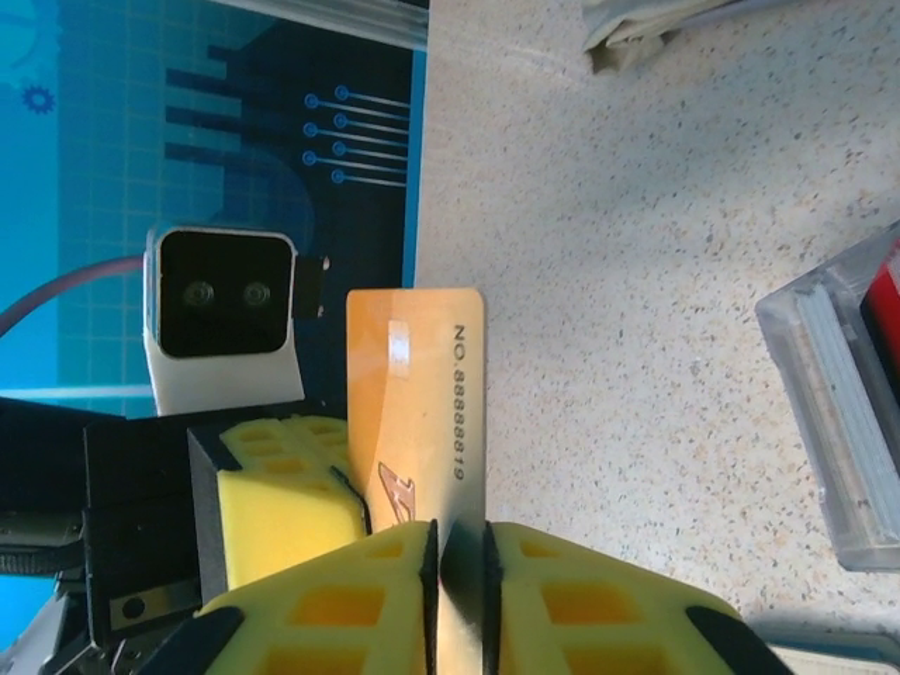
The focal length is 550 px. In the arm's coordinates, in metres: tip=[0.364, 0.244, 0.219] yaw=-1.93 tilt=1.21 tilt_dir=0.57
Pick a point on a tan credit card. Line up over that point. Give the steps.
Tan credit card: at (414, 341)
Where the gripper would land: (460, 547)
Gap right in the picture ≈ -0.005 m
Gap up in the picture ≈ 0.036 m
Picture right, in the arm's axes = (cos(yaw), sin(yaw)) = (cos(-1.93), sin(-1.93)) = (-0.352, -0.936)
Picture up, in the arm's axes = (-sin(yaw), cos(yaw)) = (0.936, -0.352)
Move = gap right × picture right + gap up × picture up = -0.005 × (-0.352, -0.936) + 0.036 × (0.936, -0.352) = (0.035, -0.008) m
New position = tip + move = (0.364, 0.244) + (0.035, -0.008) = (0.399, 0.236) m
Length of the move = √(0.035² + (-0.008)²) = 0.036 m
Lined up before moving (within 0.02 m)? 0.036 ≥ 0.02, so no
